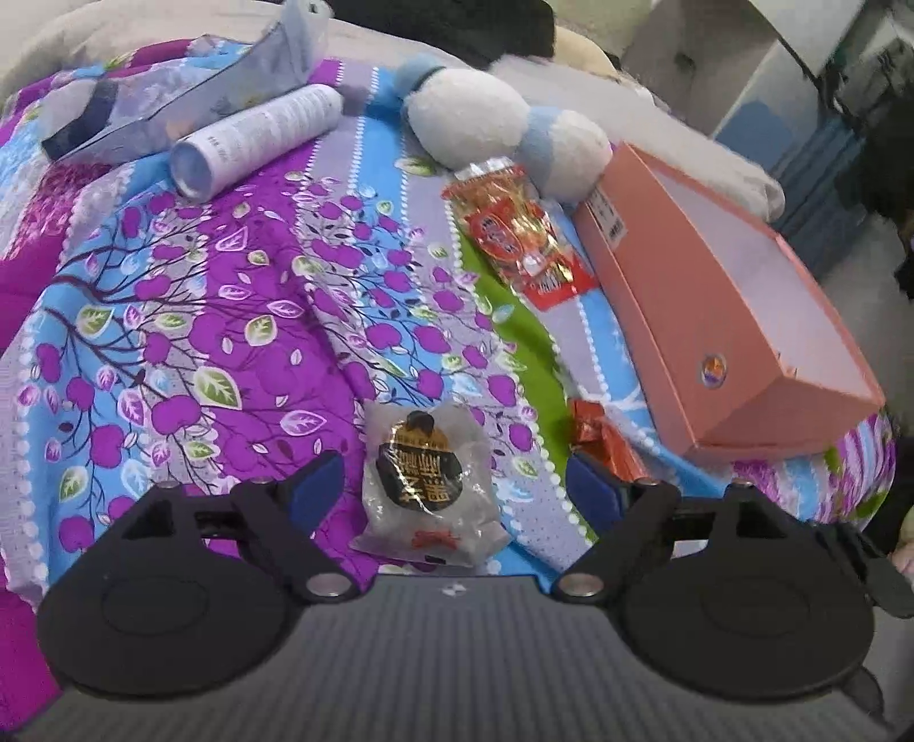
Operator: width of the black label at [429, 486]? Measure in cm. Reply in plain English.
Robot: The true width of the black label at [429, 486] is 3.4 cm.
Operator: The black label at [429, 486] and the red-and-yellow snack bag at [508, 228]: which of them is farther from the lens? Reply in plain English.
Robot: Ranking the black label at [429, 486] and the red-and-yellow snack bag at [508, 228] by depth, the farther comes out as the red-and-yellow snack bag.
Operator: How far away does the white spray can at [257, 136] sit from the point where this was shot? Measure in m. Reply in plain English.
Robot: The white spray can at [257, 136] lies at roughly 0.300 m from the camera.
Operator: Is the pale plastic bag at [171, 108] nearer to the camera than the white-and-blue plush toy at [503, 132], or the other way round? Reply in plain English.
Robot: From the camera's viewpoint, the closer of the white-and-blue plush toy at [503, 132] and the pale plastic bag at [171, 108] is the pale plastic bag.
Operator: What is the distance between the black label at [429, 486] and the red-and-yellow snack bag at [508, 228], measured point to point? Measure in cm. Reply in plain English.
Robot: The distance from the black label at [429, 486] to the red-and-yellow snack bag at [508, 228] is 25.8 cm.
